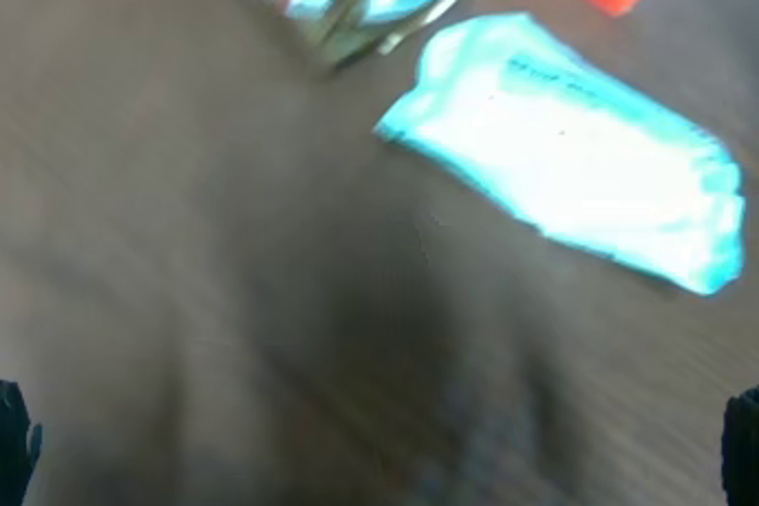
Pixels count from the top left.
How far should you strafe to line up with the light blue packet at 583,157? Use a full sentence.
Laterally, the light blue packet at 583,157 lies away from the gripper tips by 2.7 in right.
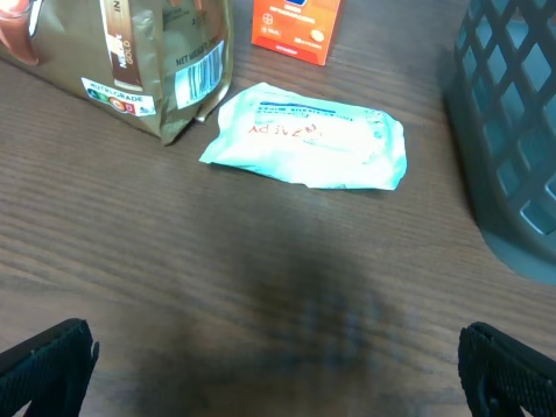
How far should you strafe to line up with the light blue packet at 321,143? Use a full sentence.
Laterally, the light blue packet at 321,143 lies away from the gripper tips by 1.1 in right.
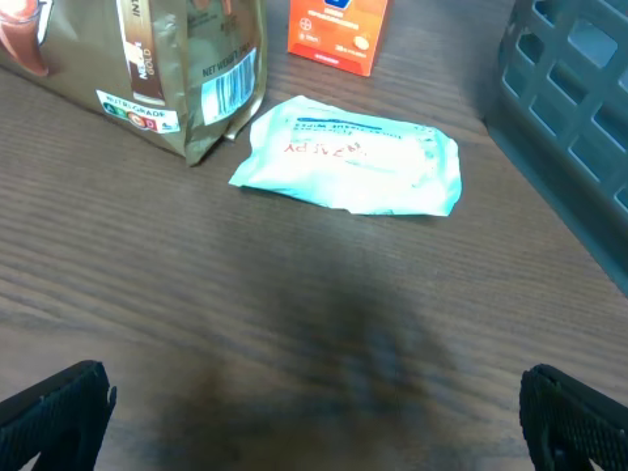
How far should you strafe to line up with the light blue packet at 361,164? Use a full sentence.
Laterally, the light blue packet at 361,164 lies away from the gripper tips by 1.0 in right.
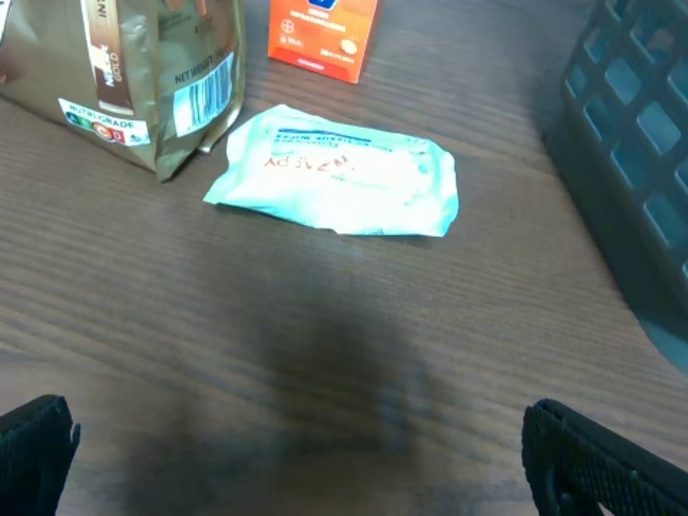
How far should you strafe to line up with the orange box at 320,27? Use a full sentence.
Laterally, the orange box at 320,27 lies away from the gripper tips by 0.6 in right.
